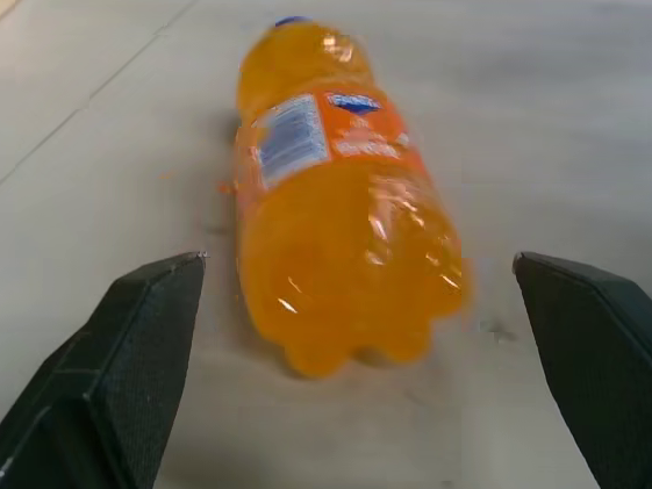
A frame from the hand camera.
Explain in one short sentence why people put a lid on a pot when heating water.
A lid keeps the heat in so the water boils sooner.
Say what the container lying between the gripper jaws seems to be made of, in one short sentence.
It seems to be made of clear plastic.
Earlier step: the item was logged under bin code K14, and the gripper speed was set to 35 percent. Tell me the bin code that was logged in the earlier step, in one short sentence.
The bin code logged was K14.
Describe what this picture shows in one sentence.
A bottle of orange drink lies on a pale grey surface between the two dark jaws of a gripper.
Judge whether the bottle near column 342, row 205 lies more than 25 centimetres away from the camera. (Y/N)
N
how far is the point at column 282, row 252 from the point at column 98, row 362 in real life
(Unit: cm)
About 5.5 centimetres, straight-line.
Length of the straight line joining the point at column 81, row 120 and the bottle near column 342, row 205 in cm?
My estimate is 15.2 centimetres.
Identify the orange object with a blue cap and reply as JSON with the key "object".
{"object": "bottle of orange drink"}
